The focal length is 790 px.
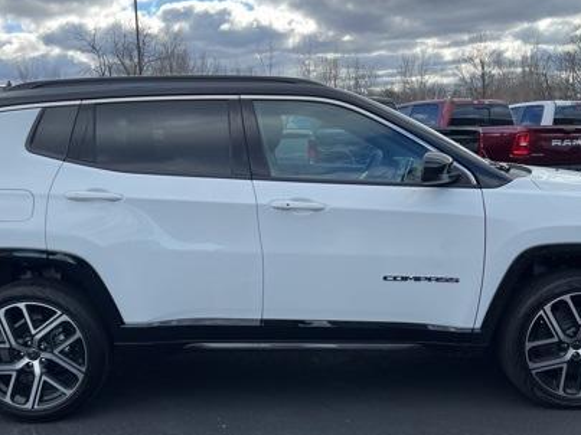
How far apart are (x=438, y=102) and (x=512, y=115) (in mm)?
2121

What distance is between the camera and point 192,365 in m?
5.28

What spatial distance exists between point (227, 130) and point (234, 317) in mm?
1024

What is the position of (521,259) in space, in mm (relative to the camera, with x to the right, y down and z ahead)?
(1243, 229, 4212)

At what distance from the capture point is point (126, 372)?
519 centimetres

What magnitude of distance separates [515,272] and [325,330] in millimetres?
1076

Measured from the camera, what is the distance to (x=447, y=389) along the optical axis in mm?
4752

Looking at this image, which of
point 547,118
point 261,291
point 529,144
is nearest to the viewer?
point 261,291

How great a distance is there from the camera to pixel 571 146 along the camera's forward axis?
12.6 metres

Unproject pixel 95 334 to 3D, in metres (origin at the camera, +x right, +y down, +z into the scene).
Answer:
(-1.05, 0.64, 4.24)

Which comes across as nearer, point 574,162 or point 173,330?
point 173,330

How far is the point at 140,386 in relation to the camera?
16.1 ft

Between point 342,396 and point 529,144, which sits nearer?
point 342,396

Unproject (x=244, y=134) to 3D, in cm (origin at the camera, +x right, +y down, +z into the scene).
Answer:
(-25, -45, 431)

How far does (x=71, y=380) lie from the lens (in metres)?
4.34

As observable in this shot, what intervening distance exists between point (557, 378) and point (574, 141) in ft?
29.8

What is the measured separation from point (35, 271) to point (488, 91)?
54000 mm

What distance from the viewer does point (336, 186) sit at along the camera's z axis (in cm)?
418

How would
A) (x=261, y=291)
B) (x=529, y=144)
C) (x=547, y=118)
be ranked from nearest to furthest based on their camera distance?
(x=261, y=291)
(x=529, y=144)
(x=547, y=118)

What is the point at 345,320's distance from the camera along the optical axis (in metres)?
4.24

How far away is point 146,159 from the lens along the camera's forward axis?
4.28m

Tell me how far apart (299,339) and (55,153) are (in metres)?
1.67

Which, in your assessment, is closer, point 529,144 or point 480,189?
point 480,189
